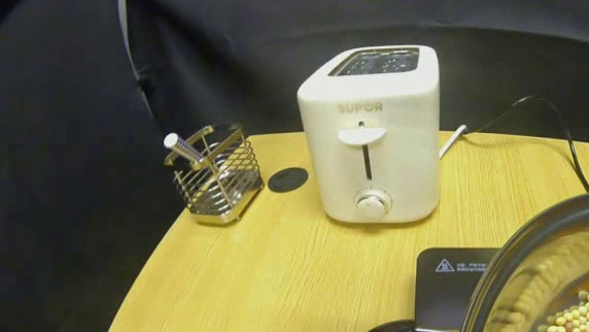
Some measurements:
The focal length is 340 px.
Q: Quick one: depth of the black induction cooktop @ (449, 276) (centimetres)? Digits only.
A: 18.6
Q: How far is the spot at (406, 47) from where the picture was taken (centimetres)? Digits only.
A: 36.9
Q: From this vantage point, how far off is the spot at (550, 192) (centimetres)? Digits only.
A: 29.5
